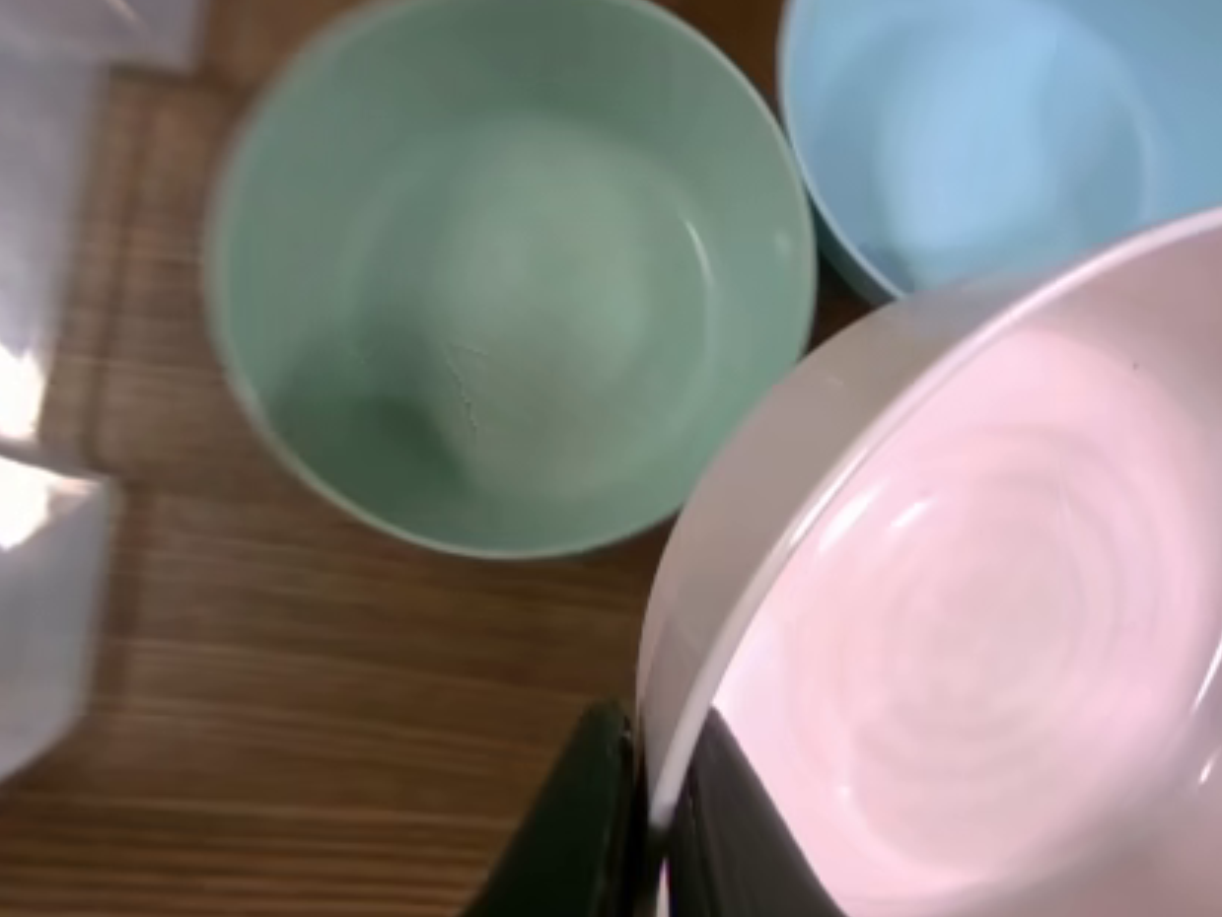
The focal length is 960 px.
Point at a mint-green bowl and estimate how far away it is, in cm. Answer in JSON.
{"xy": [510, 267], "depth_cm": 23.7}
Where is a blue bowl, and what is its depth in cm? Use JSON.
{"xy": [1054, 87], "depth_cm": 25.3}
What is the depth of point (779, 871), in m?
0.06
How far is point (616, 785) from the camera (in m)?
0.07
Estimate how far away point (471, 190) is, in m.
0.24
